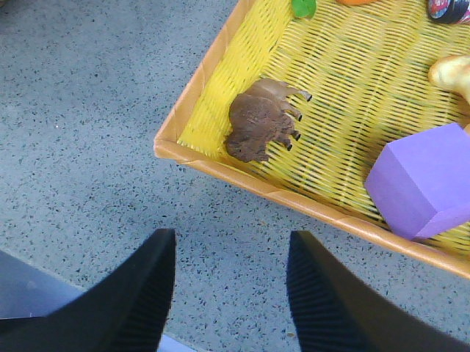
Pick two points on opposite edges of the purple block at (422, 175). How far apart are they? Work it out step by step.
Actual size ≈ 7.4 cm
Endpoints: (409, 136), (441, 232)
Apparent size = √((441 - 409)² + (232 - 136)²) = 101 px
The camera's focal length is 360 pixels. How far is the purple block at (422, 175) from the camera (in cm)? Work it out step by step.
Depth = focal length × actual size / apparent size = 360 × 7.4 / 101 = 26.4 cm
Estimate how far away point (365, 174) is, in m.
0.309
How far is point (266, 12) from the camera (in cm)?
32.2
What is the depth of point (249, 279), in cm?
27.0
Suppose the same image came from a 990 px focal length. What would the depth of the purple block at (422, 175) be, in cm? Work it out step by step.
Depth = focal length × actual size / apparent size = 990 × 7.4 / 101 = 72.5 cm
